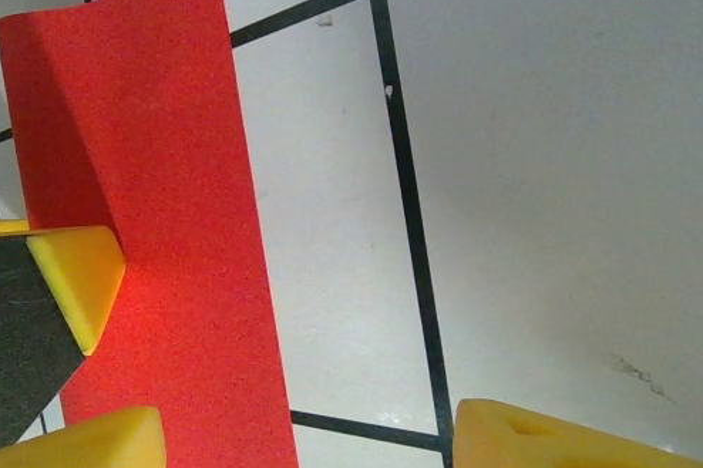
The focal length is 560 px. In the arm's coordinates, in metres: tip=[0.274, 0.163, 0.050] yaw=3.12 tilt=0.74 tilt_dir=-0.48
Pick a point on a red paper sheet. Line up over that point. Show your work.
Red paper sheet: pixel (120, 83)
Where the gripper would land: (419, 356)
Error right in the image ≈ -0.098 m
Error up in the image ≈ 0.066 m
Image right, in the arm's axes = (cos(yaw), sin(yaw)) = (cos(3.12), sin(3.12)) = (-1.000, 0.022)
Image up, in the arm's axes = (-sin(yaw), cos(yaw)) = (-0.022, -1.000)
Move = error right · image right + error up · image up = -0.098 · (-1.000, 0.022) + 0.066 · (-0.022, -1.000) = (0.097, -0.068) m
Goal = tip + move = (0.274, 0.163) + (0.097, -0.068) = (0.371, 0.095) m
Distance to move = √(0.097² + (-0.068)²) = 0.118 m
Lined up before moving (within 0.02 m)? 0.118 ≥ 0.02, so no
